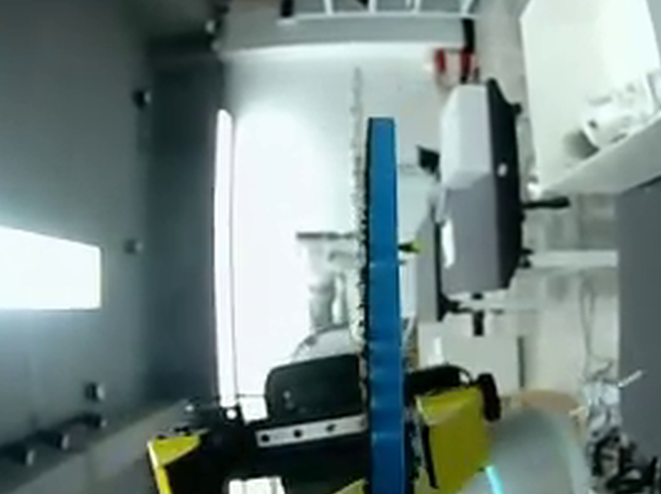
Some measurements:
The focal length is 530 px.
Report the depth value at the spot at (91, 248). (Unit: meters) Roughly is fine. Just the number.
2.4
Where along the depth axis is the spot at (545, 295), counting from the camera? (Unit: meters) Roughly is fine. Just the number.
3.2
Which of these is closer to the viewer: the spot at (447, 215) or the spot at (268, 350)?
spot at (447, 215)
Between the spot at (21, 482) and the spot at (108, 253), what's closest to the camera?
spot at (21, 482)
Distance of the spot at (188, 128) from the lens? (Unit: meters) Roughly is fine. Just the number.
5.1
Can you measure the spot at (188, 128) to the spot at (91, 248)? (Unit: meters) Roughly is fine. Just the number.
3.0
